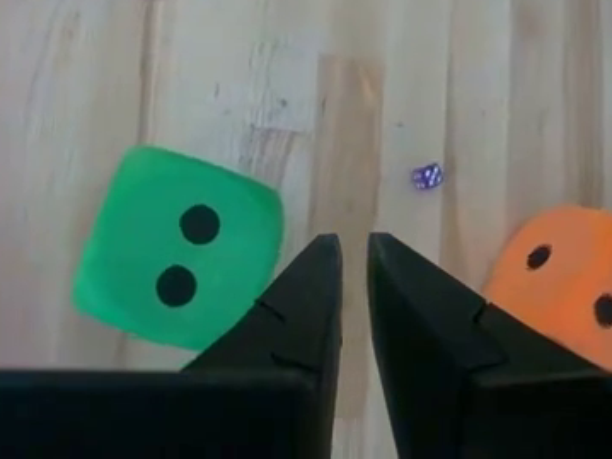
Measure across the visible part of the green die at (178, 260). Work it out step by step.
Physical span ~ 7.6 cm
Endpoints: (147, 339), (216, 166)
Span in pixels = sqrt((216 - 147)**2 + (339 - 166)**2) = 186 px
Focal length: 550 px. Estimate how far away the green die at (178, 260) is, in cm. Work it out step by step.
Distance from the camera = focal length * physical span / span in pixels = 550 * 7.6 / 186 = 22.5 cm
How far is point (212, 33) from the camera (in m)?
0.32
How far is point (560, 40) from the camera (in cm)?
38.6
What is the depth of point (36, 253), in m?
0.29
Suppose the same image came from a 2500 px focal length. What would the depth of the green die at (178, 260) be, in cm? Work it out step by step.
Distance from the camera = focal length * physical span / span in pixels = 2500 * 7.6 / 186 = 102.2 cm
